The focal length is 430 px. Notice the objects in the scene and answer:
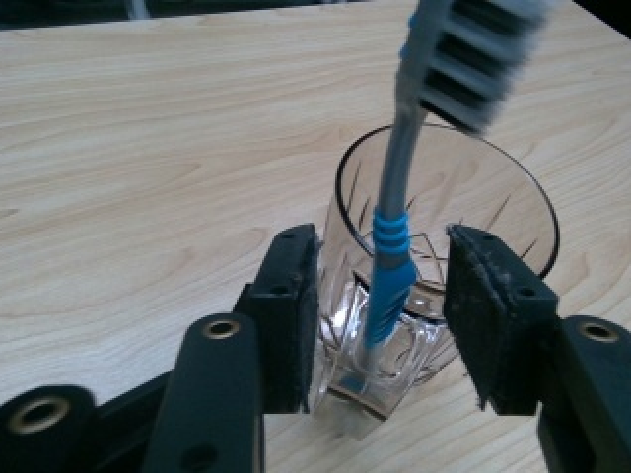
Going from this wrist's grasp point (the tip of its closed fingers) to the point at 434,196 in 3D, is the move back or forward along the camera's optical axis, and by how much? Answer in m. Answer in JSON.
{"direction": "forward", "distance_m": 0.077}

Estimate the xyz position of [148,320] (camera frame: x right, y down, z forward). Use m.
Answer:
(-0.079, 0.040, 0.209)

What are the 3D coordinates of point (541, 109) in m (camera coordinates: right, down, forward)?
(0.199, -0.112, 0.364)

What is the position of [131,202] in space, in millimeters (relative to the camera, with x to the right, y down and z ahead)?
(-104, -20, 248)

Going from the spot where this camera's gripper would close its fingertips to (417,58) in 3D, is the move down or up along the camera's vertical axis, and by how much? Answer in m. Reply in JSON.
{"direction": "up", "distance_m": 0.036}

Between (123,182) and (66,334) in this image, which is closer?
(66,334)

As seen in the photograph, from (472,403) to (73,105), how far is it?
0.983 ft

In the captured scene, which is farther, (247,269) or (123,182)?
(123,182)

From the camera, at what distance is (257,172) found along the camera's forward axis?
0.902 feet

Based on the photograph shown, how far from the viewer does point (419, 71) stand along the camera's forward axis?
0.063 m

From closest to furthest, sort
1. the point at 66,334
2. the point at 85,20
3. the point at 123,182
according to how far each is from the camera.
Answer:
the point at 66,334, the point at 123,182, the point at 85,20

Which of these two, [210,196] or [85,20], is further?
[85,20]

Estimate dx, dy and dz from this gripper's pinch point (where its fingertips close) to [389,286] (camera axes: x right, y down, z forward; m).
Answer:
(-0.001, 0.003, -0.025)

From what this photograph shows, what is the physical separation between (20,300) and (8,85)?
16.6cm

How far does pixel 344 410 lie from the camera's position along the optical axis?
19.2 cm

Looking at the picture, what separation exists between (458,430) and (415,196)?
0.363 ft

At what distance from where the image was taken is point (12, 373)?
0.616 ft

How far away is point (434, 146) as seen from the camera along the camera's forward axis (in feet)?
0.559

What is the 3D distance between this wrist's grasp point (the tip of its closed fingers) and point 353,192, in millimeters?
45

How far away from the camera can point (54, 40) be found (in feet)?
1.070

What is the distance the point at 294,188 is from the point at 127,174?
9.9 cm

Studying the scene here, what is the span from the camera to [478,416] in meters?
0.199

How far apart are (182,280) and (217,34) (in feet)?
0.777

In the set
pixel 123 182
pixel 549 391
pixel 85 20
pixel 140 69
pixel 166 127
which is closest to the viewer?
pixel 549 391

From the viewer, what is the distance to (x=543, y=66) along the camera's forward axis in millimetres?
412

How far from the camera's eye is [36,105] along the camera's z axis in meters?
0.284
